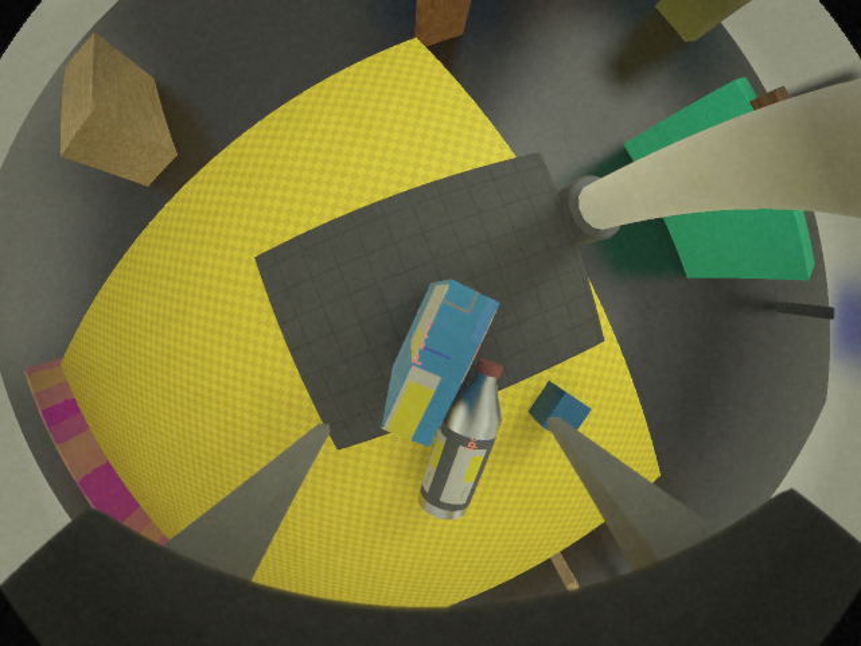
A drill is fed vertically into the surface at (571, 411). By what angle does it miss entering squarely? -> ~0 deg
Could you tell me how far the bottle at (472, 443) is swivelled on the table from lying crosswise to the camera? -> ~75 deg
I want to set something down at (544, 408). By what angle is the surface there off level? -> ~89 deg
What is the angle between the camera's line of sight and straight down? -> ~8 deg
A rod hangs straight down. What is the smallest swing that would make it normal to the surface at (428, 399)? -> ~0 deg
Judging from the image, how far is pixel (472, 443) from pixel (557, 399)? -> ~11.9 cm
